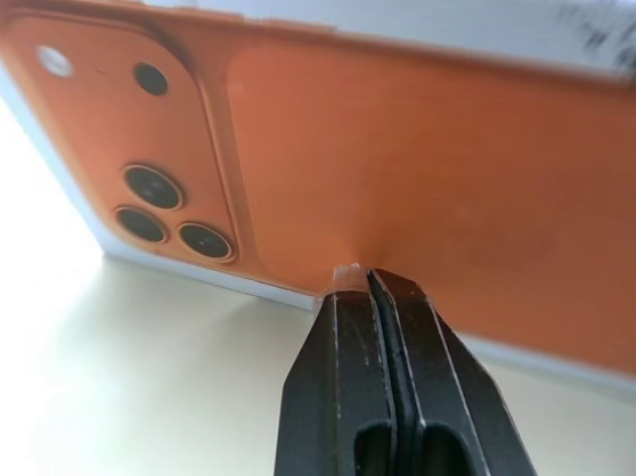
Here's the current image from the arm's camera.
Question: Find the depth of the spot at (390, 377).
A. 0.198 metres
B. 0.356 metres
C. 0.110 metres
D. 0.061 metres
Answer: D

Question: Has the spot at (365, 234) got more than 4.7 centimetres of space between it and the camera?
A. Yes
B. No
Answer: A

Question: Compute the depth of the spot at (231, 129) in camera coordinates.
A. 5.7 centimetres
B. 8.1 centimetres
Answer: B

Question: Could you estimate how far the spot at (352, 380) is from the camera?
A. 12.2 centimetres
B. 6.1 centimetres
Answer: B

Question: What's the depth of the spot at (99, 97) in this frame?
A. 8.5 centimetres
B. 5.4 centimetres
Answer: A

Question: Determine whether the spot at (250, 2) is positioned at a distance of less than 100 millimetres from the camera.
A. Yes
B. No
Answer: A

